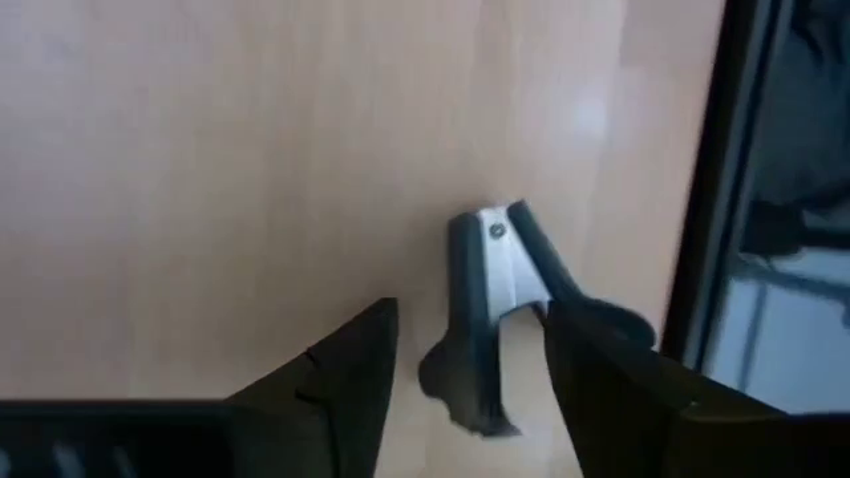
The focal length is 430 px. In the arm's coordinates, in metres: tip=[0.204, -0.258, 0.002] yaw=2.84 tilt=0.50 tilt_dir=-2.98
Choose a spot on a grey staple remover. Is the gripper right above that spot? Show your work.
Grey staple remover: pixel (490, 312)
Going straight down, the gripper lands at: (468, 318)
Error right in the picture ≈ -0.001 m
Error up in the picture ≈ 0.005 m
Picture right, in the arm's axes = (cos(yaw), sin(yaw)) = (cos(2.84), sin(2.84)) = (-0.955, 0.297)
Picture up, in the arm's axes = (-sin(yaw), cos(yaw)) = (-0.297, -0.955)
Move = error right * picture right + error up * picture up = -0.001 * (-0.955, 0.297) + 0.005 * (-0.297, -0.955) = (-0.001, -0.005) m
Target = tip + move = (0.204, -0.258) + (-0.001, -0.005) = (0.203, -0.263) m
Distance to move = sqrt((-0.001)^2 + (-0.005)^2) = 0.005 m
Lined up (within 0.02 m)? 0.005 < 0.02, so yes
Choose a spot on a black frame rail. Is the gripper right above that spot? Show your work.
Black frame rail: pixel (711, 174)
Going straight down, the gripper lands at: (468, 318)
Error right in the picture ≈ 0.107 m
Error up in the picture ≈ 0.037 m
Picture right, in the arm's axes = (cos(yaw), sin(yaw)) = (cos(2.84), sin(2.84)) = (-0.955, 0.297)
Picture up, in the arm's axes = (-sin(yaw), cos(yaw)) = (-0.297, -0.955)
Move = error right * picture right + error up * picture up = 0.107 * (-0.955, 0.297) + 0.037 * (-0.297, -0.955) = (-0.113, -0.004) m
Target = tip + move = (0.204, -0.258) + (-0.113, -0.004) = (0.091, -0.262) m
Distance to move = sqrt((-0.113)^2 + (-0.004)^2) = 0.113 m
Lined up (within 0.02 m)? 0.113 >= 0.02, so no
